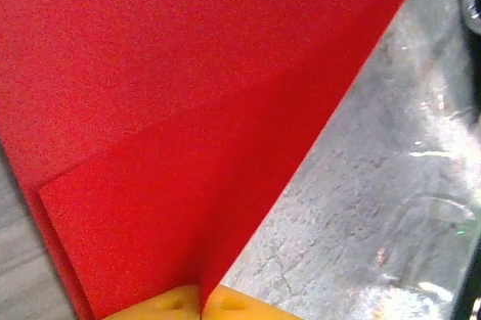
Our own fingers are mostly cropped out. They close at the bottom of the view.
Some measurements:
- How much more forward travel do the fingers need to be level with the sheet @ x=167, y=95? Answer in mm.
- 19 millimeters.
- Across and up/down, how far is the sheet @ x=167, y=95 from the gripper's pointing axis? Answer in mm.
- 7 millimeters to the left, 45 millimeters up.
